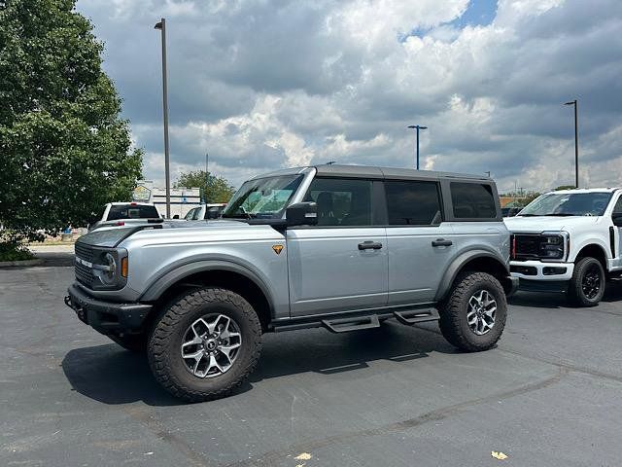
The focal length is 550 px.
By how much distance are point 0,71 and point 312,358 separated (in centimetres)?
1440

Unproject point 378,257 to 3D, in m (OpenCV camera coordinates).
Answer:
(0.66, 0.23, 5.36)

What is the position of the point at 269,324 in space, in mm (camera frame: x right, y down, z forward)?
(-372, 818, 4910)

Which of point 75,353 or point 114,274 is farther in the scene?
point 75,353

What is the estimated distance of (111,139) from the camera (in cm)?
1734

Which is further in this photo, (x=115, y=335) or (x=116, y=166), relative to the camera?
(x=116, y=166)

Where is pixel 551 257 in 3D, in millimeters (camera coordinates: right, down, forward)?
(3920, 388, 8891)

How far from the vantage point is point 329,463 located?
3342mm

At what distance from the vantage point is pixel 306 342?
6543 millimetres

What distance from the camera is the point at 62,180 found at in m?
16.3

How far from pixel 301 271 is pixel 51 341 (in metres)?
3.68

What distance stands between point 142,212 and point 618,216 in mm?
12239

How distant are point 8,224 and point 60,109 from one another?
161 inches

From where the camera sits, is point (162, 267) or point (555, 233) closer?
point (162, 267)

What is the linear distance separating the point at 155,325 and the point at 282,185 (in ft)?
6.16

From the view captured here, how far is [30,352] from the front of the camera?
20.0 feet

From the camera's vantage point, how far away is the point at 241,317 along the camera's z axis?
454cm

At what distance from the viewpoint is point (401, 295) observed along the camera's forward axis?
219 inches

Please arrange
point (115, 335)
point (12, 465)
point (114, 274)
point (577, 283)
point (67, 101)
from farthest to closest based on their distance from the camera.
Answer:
point (67, 101) → point (577, 283) → point (115, 335) → point (114, 274) → point (12, 465)

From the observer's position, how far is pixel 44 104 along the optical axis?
16516mm

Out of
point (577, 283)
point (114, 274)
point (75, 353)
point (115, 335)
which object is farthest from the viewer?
point (577, 283)

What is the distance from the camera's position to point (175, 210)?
31.0 metres

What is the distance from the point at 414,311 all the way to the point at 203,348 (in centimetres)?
227
